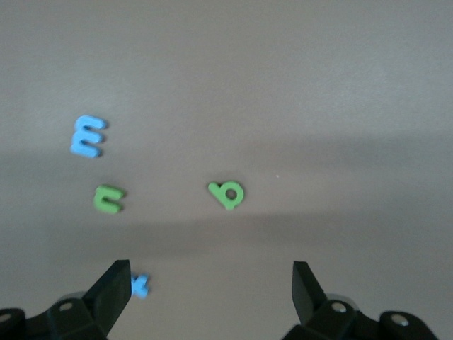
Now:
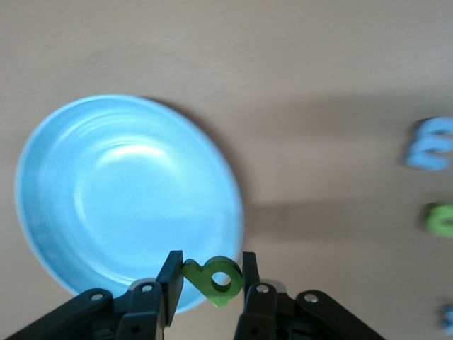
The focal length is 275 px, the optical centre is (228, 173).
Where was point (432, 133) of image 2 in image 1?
[84, 127]
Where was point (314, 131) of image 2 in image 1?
out of view
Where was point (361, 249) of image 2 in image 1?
[49, 225]
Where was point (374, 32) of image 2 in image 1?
[33, 45]
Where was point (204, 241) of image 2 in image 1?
out of view
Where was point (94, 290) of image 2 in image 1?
on the gripper
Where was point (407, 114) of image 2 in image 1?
[68, 111]
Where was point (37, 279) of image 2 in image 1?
out of view
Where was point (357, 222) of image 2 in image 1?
[42, 200]
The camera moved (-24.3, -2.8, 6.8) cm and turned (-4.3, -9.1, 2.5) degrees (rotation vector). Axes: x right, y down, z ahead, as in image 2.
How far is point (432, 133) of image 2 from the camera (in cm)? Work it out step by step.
Match in image 1: (84, 127)
Lens distortion: small
Without the rotation = (84, 127) rotated by (4.3, 9.1, -2.5) degrees = (132, 114)
Shift in x = 132 - 432 = -300 px
Pixels from centre = 132 - 228 = -96 px
Depth = (focal length × move right - pixels from centre × move ahead) / shift = (275 × (-24.3) - (-96) × 6.8) / (-300) = (-6682.5 - (-652.8)) / (-300) = -6029.7 / (-300) = 20.1 cm
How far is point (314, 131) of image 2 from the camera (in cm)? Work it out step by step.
Match in image 1: out of view, so can't triangulate
Depth by eye ≈ 21.4 cm
